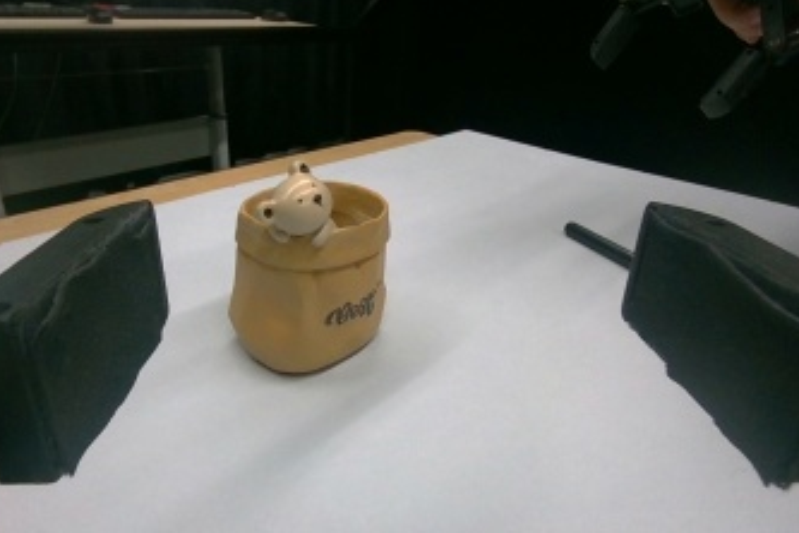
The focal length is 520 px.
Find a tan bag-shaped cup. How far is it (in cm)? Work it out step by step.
Location: (308, 289)
Endpoints: (235, 275), (381, 280)
Apparent size = sqrt((381 - 235)**2 + (280 - 275)**2) = 146 px
Real size ~ 7.4 cm
Depth = focal length * real size / apparent size = 520 * 7.4 / 146 = 26.4 cm
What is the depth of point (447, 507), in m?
0.201
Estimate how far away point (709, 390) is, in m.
0.078
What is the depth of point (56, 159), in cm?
160.0
